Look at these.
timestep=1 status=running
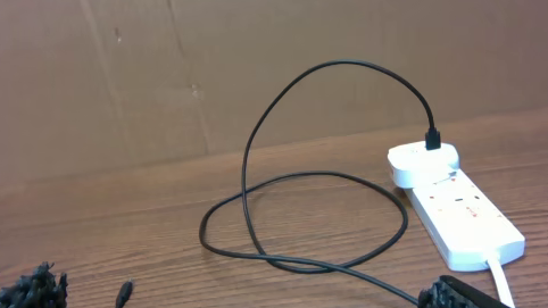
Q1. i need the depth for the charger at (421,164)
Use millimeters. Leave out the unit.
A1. 396

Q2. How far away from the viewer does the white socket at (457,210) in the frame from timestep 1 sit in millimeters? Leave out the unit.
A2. 361

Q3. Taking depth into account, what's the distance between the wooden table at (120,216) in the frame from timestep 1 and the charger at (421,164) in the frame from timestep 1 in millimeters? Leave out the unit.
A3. 404

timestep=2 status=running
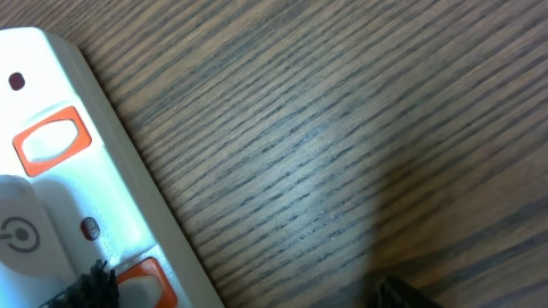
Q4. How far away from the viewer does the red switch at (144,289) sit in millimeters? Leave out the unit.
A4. 101

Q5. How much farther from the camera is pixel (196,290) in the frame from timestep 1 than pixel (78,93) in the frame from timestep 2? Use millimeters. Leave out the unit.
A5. 244

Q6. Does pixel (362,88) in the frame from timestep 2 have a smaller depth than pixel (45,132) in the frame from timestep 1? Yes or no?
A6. Yes.

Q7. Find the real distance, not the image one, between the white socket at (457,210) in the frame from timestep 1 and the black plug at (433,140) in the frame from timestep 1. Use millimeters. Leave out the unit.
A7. 81

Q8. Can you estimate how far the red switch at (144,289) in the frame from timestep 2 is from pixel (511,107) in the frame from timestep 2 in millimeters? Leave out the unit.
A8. 114

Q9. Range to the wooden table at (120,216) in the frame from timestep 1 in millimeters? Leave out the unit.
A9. 518

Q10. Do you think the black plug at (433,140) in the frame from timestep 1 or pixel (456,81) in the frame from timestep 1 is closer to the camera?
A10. black plug at (433,140) in the frame from timestep 1

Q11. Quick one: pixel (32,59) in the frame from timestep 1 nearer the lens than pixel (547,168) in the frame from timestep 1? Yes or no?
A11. No.

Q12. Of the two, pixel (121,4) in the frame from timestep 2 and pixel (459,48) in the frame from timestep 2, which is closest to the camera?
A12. pixel (459,48) in the frame from timestep 2

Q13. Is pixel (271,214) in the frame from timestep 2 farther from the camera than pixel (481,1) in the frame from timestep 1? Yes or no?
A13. No.

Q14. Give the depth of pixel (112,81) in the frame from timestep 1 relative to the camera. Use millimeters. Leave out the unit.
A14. 617

